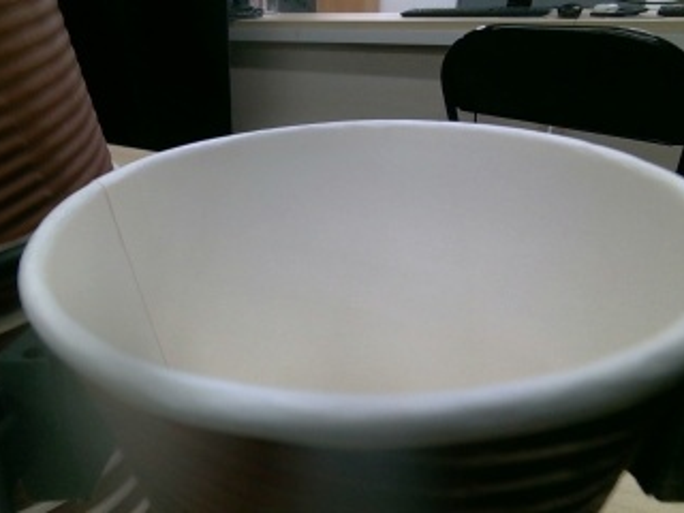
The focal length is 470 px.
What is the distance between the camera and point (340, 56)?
5.197 ft

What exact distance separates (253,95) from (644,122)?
1343mm

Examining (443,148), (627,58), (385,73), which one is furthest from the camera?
(385,73)

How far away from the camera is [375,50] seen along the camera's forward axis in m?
1.53

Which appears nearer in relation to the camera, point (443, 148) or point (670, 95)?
point (443, 148)

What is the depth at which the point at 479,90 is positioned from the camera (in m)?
0.94

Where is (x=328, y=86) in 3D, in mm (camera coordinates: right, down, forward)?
(-52, -603, 1647)

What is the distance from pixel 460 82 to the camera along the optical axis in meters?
0.95

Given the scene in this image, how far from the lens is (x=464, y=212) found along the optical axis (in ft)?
0.35

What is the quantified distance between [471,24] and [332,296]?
149.1cm

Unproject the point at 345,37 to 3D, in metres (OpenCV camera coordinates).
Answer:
(0.008, -0.727, 1.541)

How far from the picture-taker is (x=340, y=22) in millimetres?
1531

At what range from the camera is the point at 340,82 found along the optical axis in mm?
1624

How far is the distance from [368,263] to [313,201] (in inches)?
0.85

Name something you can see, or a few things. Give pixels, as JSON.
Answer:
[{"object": "cup", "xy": [385, 311]}]

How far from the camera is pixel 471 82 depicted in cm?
93.6

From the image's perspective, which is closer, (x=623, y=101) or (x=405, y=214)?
(x=405, y=214)

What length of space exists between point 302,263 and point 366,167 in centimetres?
3.0
